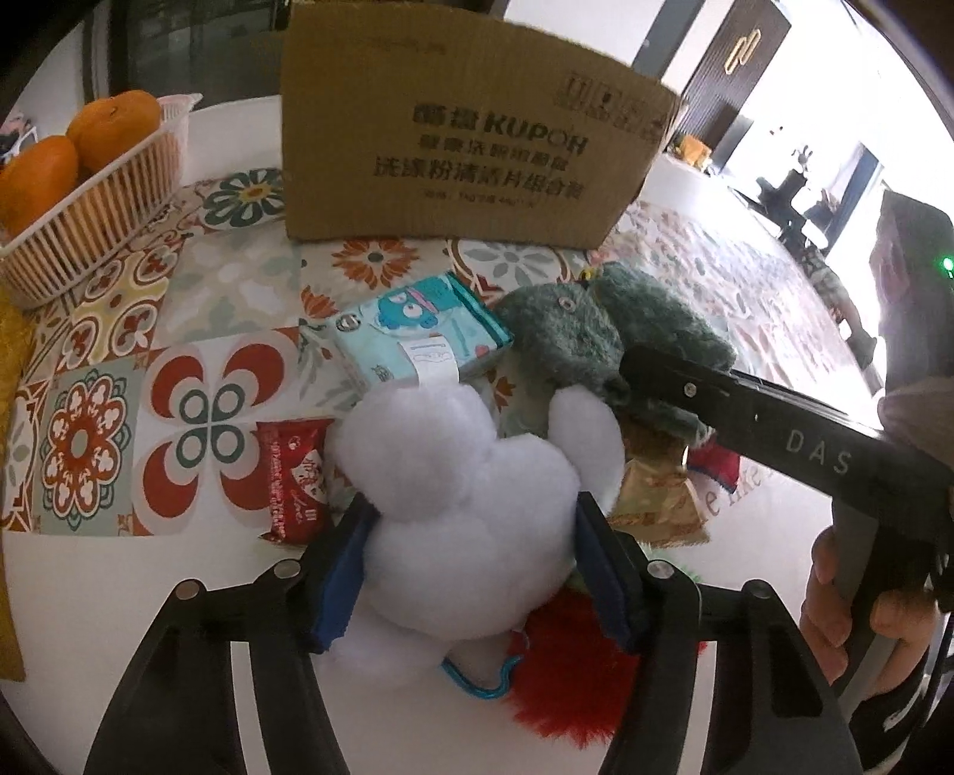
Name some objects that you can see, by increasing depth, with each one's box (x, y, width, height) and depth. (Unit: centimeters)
1. red snack packet: [258, 418, 75, 127], 12.6 cm
2. light blue tissue pack: [328, 272, 185, 121], 14.6 cm

